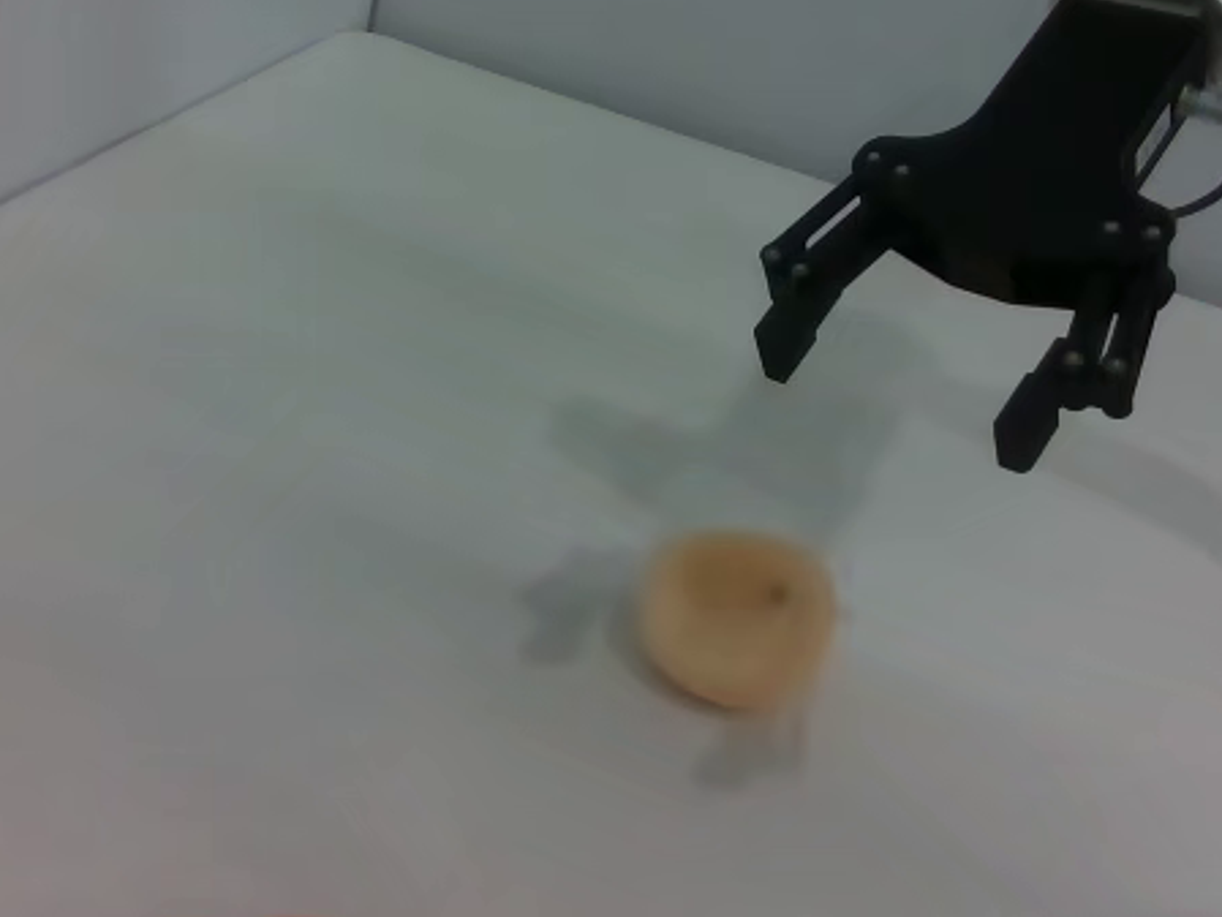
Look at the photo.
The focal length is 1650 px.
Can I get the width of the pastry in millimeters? 65
